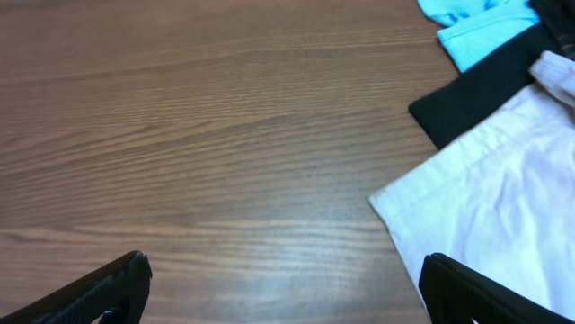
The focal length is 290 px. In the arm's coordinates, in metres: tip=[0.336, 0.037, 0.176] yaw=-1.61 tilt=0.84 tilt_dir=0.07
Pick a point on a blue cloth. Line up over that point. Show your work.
Blue cloth: at (483, 22)
Spot straight below the gripper: (309, 279)
Error right in the picture ≈ 0.205 m
Error up in the picture ≈ 0.269 m
Picture right, in the arm's axes = (cos(yaw), sin(yaw)) = (cos(-1.61), sin(-1.61)) = (-0.039, -0.999)
Picture up, in the arm's axes = (-sin(yaw), cos(yaw)) = (0.999, -0.039)
Move = error right * picture right + error up * picture up = 0.205 * (-0.039, -0.999) + 0.269 * (0.999, -0.039) = (0.261, -0.215) m
Target = tip + move = (0.336, 0.037) + (0.261, -0.215) = (0.597, -0.178) m
Distance to move = sqrt(0.261^2 + (-0.215)^2) = 0.338 m
Lined up already (within 0.02 m)? 0.338 >= 0.02, so no
